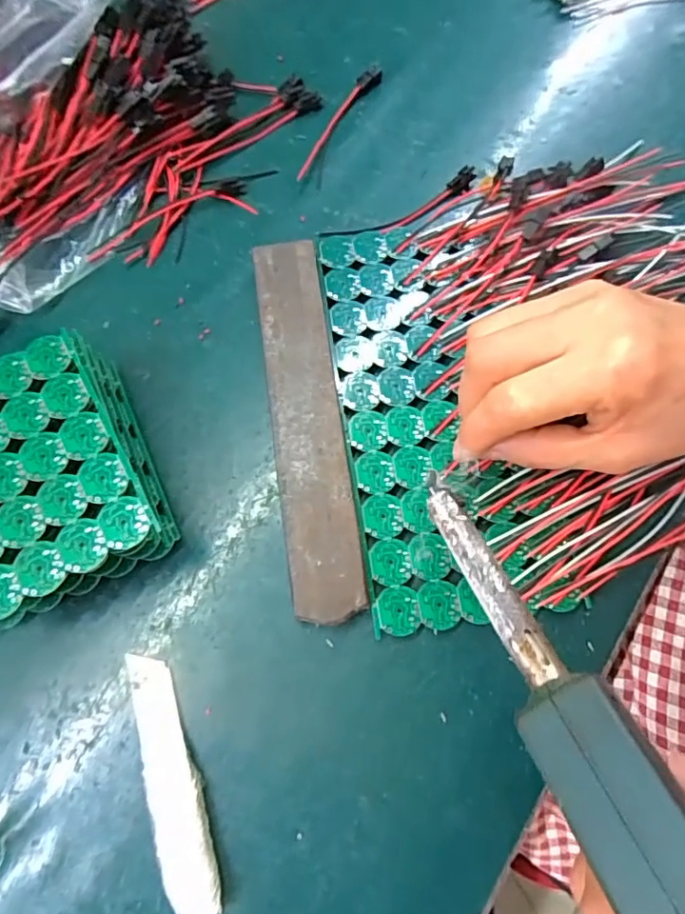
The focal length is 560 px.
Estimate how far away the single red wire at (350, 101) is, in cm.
35.0
